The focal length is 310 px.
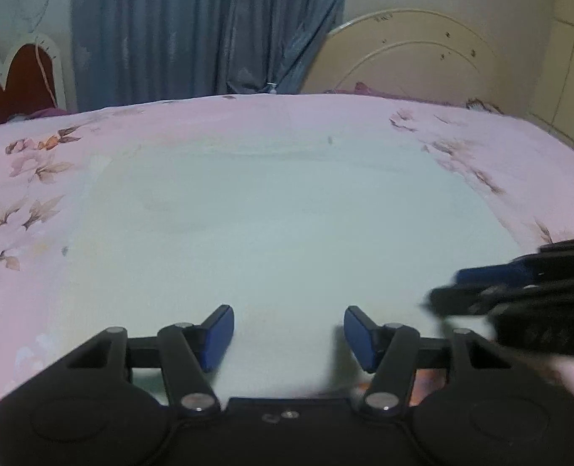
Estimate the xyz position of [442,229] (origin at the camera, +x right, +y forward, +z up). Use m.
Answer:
(0.142, 0.262, 0.004)

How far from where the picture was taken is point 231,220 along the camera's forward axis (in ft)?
0.785

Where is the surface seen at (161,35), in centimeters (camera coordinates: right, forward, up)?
(-59.1, 116.5, 92.7)

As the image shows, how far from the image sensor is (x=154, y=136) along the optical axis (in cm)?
34.5

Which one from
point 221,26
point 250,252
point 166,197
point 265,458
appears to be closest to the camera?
point 265,458

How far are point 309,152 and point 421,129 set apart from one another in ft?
0.820

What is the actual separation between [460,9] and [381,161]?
1.928 m

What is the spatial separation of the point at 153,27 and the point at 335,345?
1.547 m

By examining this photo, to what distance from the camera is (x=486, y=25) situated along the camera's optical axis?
56.41 inches

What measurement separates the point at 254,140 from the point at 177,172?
0.109m

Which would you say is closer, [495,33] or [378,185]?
[378,185]

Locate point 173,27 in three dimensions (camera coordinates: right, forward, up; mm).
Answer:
(-529, 1159, 960)

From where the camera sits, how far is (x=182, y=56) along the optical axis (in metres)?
1.261

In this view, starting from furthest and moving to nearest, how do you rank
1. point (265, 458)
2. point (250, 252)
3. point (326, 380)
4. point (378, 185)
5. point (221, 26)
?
point (221, 26) → point (378, 185) → point (250, 252) → point (326, 380) → point (265, 458)

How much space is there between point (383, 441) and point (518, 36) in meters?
2.697

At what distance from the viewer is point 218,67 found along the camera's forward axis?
1.339m

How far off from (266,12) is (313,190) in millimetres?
1417

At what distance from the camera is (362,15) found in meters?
1.342

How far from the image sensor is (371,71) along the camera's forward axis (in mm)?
1556

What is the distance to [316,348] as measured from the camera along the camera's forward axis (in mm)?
159

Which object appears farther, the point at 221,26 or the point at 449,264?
the point at 221,26

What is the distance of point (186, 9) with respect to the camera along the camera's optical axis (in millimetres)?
1118

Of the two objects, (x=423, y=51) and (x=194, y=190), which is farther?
(x=423, y=51)
